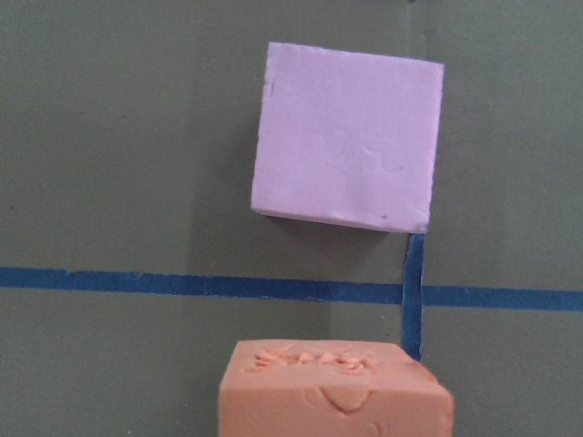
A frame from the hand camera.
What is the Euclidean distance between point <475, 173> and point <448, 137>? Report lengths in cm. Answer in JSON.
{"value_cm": 2.2}
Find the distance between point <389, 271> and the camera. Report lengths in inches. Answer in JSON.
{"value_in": 7.8}
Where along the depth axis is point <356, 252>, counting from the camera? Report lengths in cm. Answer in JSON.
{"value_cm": 19.9}
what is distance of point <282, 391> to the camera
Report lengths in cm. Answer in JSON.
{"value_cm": 11.3}
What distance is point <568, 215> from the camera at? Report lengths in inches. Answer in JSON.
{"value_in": 7.9}
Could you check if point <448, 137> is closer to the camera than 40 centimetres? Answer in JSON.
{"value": true}
